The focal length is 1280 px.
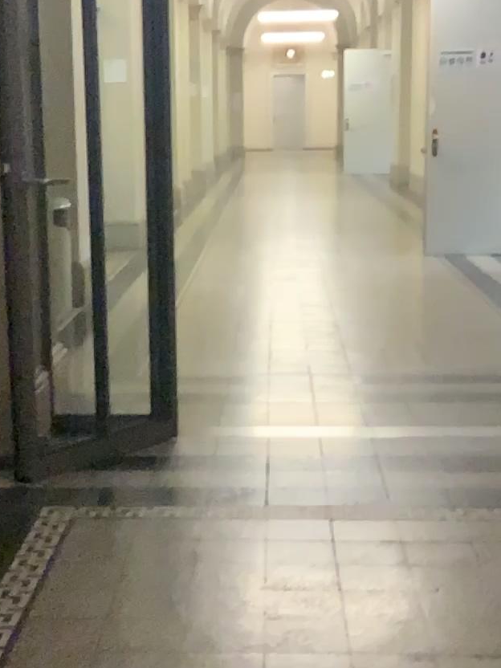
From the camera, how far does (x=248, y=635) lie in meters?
3.11

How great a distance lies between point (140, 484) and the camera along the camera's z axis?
4339mm

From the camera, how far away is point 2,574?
11.6 feet

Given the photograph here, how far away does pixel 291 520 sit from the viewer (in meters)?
3.97

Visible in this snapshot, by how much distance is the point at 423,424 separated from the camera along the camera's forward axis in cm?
502

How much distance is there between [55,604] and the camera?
3303 millimetres

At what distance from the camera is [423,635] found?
3114mm
